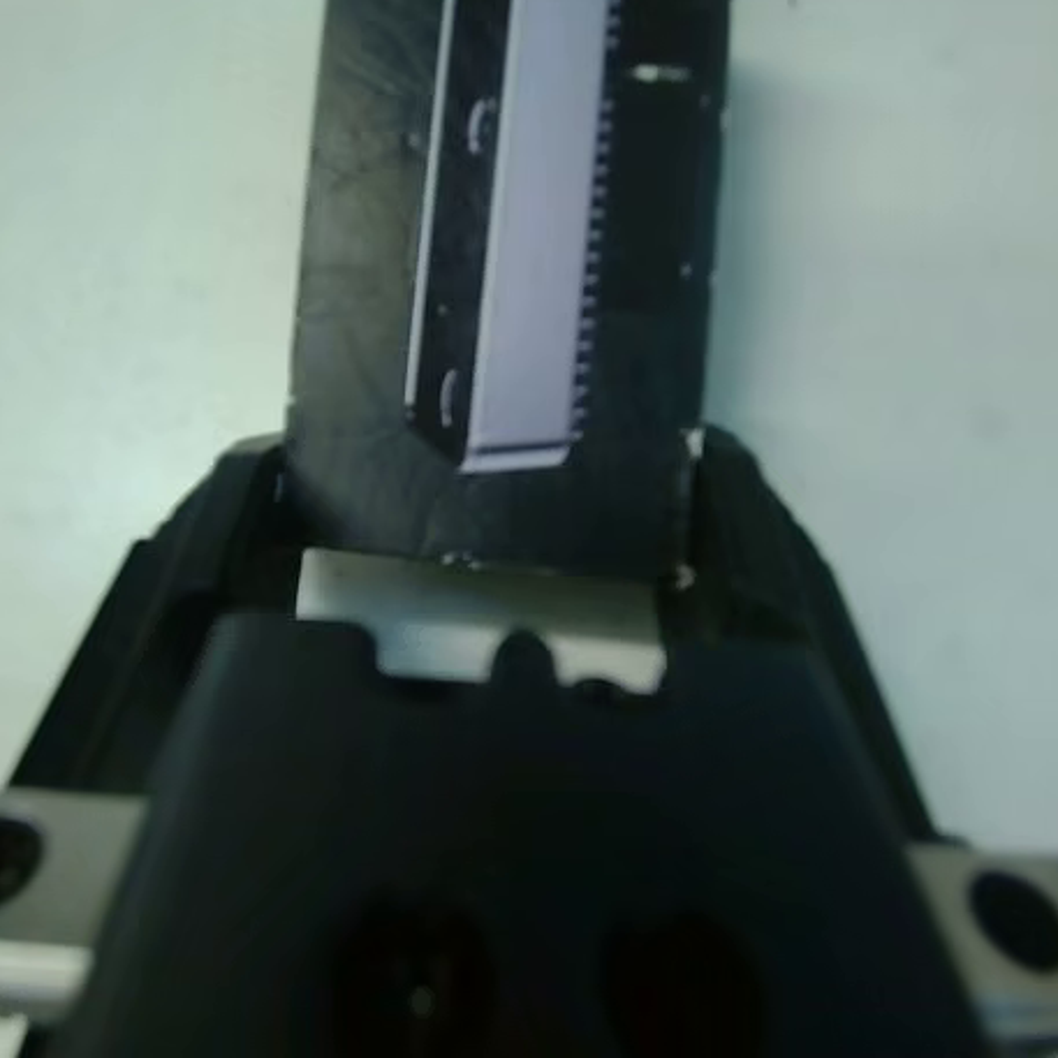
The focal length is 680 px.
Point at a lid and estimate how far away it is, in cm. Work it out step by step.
Position in the image: (503, 223)
Edge pixels: (307, 233), (710, 266)
Apparent size = √((710 − 307)² + (266 − 233)²) = 404 px
Real size ≈ 5.6 cm
Depth = focal length × real size / apparent size = 680 × 5.6 / 404 = 9.4 cm
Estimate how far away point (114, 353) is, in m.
0.127
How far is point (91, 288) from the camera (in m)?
0.131
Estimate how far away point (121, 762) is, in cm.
6.1
